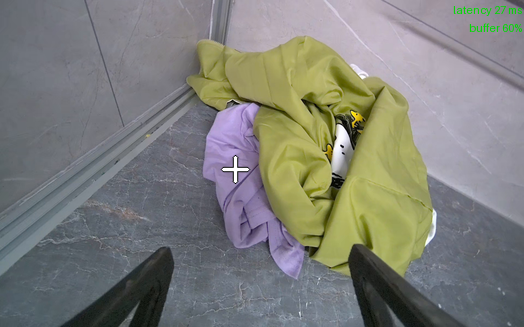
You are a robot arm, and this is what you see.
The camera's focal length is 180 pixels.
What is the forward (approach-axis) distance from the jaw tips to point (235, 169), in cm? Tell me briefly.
Approx. 15.5 centimetres.

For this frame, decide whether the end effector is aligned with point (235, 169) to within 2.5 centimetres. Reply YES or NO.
NO.

